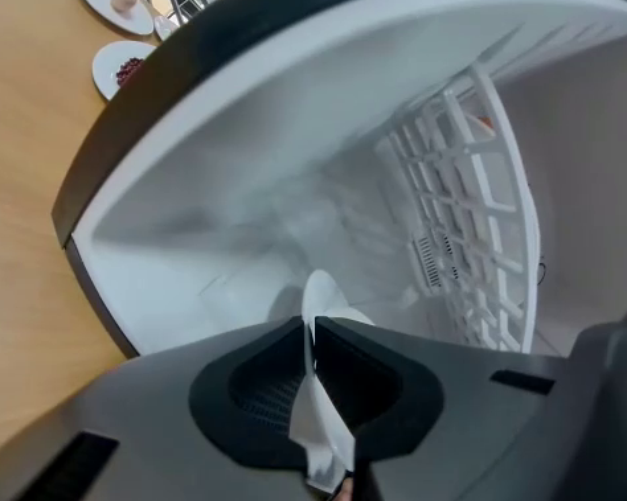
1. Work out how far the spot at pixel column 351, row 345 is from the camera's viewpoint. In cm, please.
Around 7.9cm.
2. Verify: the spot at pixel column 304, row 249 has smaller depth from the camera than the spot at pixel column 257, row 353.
No.
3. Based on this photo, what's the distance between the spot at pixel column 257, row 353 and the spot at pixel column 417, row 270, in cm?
Around 24.6cm, point to point.
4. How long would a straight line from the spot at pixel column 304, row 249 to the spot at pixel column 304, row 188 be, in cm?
roughly 7.6cm
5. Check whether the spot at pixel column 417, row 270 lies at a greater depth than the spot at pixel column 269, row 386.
Yes.
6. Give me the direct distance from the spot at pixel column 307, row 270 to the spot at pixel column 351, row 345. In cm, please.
Just about 17.5cm.
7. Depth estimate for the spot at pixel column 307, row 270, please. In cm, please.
25.2cm from the camera.
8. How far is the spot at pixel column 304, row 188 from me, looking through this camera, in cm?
Approximately 22.8cm.
